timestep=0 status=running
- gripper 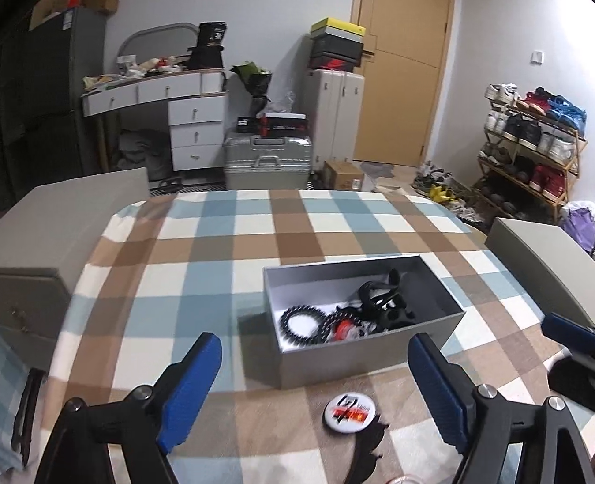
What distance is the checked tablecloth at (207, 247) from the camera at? 15.1in.
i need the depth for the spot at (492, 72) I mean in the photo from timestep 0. 53.0in.
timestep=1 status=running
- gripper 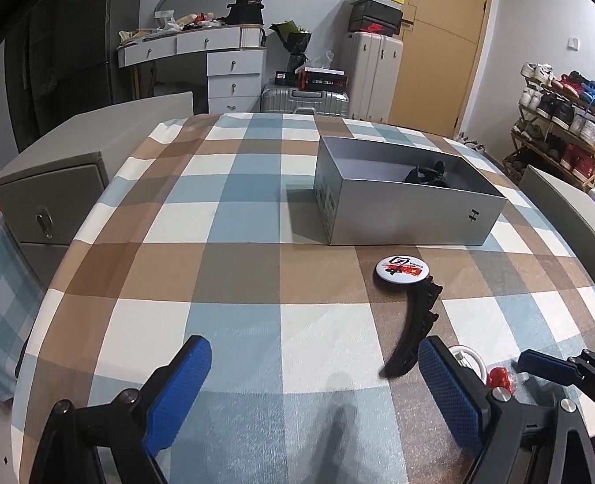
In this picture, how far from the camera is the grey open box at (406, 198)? 8.0in.
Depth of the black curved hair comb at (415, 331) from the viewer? 6.3in.
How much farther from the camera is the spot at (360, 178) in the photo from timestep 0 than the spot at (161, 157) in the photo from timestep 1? 45.1in.
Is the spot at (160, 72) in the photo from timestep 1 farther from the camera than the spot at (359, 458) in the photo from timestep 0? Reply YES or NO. YES.
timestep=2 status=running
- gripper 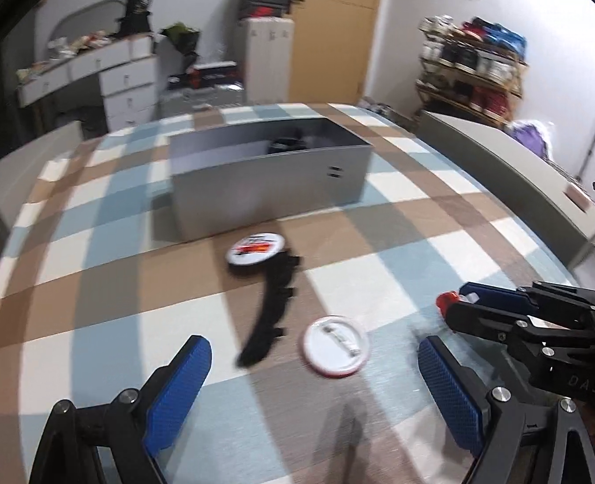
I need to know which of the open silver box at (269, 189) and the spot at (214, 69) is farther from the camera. The spot at (214, 69).
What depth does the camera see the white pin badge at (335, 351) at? 6.0in.
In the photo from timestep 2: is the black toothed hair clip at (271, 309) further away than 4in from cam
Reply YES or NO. YES.
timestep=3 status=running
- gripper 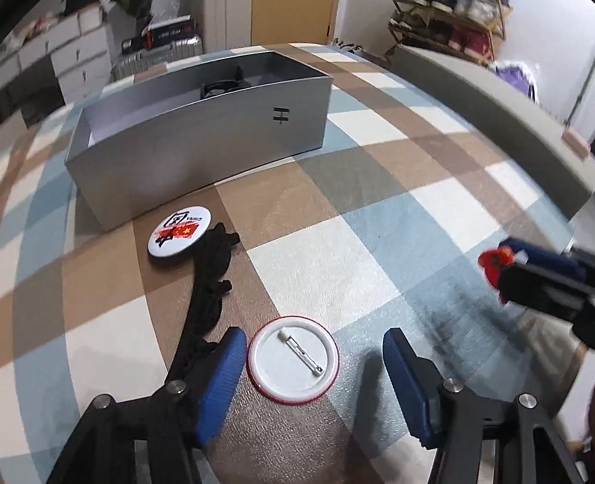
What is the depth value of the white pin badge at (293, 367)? 4.5in.
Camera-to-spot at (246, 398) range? 4.2in.
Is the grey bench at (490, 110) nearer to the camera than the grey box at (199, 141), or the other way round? The grey box.
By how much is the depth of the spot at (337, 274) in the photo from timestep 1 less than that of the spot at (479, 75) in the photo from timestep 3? 6.9in.
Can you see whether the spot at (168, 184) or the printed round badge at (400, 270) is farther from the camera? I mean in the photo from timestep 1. The spot at (168, 184).
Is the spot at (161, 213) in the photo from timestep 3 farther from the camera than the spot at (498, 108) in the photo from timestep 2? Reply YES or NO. NO.
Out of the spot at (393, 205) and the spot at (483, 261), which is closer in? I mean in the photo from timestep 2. The spot at (483, 261).
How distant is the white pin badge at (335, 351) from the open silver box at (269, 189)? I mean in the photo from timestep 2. 5.4in.
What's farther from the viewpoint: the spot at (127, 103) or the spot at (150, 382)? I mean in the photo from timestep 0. The spot at (127, 103).
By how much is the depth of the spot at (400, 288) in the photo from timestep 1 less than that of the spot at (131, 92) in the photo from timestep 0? 39.8in.
